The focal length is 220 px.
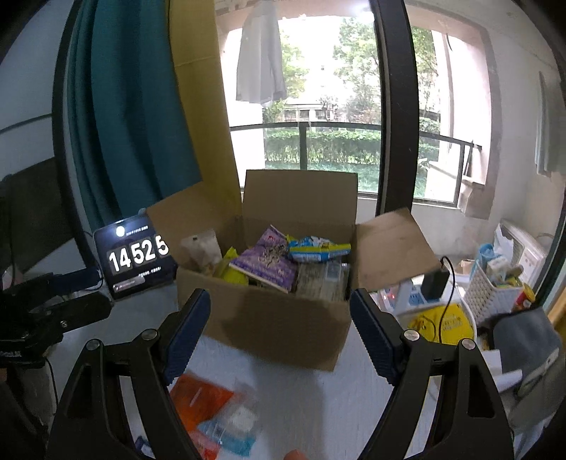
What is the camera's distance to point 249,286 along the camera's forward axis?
28.5 cm

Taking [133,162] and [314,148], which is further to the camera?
[314,148]

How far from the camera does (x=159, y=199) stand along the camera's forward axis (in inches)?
19.15

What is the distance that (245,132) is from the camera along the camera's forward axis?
1834 mm

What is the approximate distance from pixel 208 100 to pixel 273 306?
0.39 meters

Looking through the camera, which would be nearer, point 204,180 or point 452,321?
point 452,321

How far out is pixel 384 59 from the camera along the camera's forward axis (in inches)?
12.96

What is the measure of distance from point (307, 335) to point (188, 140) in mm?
420

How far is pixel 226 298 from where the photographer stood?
0.29 meters

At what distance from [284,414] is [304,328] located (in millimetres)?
134

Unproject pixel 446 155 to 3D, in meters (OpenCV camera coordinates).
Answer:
(1.534, -0.700, 1.481)

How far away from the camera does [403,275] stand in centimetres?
23.9

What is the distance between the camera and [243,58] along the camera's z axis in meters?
0.99

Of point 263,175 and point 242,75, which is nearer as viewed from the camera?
point 263,175

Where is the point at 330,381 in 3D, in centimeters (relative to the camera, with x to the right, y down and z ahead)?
(7.6, 22.8, 26.5)

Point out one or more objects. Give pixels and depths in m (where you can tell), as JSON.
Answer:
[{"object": "purple snack bag", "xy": [265, 264], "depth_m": 0.361}, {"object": "yellow bag", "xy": [445, 322], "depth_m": 0.248}, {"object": "white basket", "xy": [495, 293]}, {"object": "blue-and-yellow packet", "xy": [318, 247], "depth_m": 0.374}, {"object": "pale bag", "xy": [199, 249], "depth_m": 0.348}]

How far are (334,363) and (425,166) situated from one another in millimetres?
2004

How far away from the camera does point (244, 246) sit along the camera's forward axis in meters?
0.56
